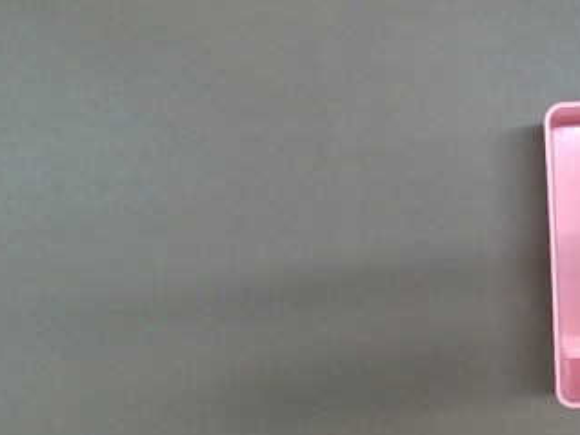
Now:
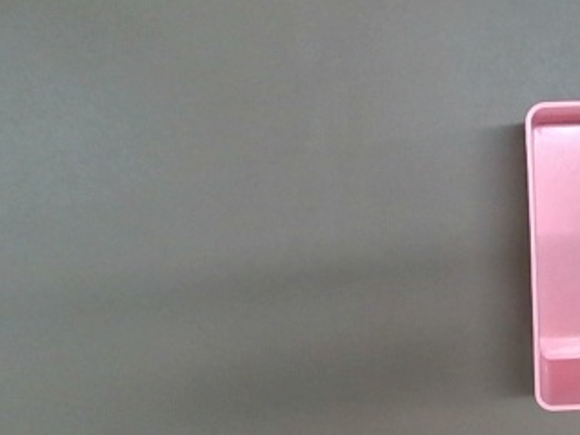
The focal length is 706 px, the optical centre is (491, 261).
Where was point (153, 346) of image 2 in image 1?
[181, 347]
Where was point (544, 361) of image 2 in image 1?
[565, 359]
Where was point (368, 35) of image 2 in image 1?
[389, 39]
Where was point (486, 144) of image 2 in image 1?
[506, 146]
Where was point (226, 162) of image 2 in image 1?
[251, 166]
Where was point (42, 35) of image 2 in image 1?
[74, 44]
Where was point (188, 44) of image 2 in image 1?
[214, 51]
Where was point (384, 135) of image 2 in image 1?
[405, 137]
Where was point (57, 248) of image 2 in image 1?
[88, 251]
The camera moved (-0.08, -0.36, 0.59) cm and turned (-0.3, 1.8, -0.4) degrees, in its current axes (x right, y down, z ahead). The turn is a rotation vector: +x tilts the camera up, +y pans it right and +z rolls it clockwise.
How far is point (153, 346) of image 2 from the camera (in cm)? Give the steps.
In image 1: (181, 347)
Lens distortion: small
Corrected for the turn = (181, 347) rotated by (0.3, -1.8, 0.4) degrees = (154, 342)
Shift in y = 342 - 346 = -4 px, too small to triangulate
Estimated depth: about 65.7 cm
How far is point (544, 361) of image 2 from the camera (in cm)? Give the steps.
In image 1: (565, 359)
Lens distortion: small
Corrected for the turn = (565, 359) rotated by (0.3, -1.8, 0.4) degrees = (542, 355)
Shift in y = 355 - 361 = -6 px, too small to triangulate
Estimated depth: about 63.8 cm
